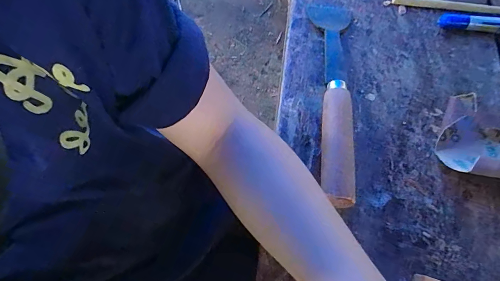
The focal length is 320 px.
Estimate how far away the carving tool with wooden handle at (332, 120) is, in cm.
35.2
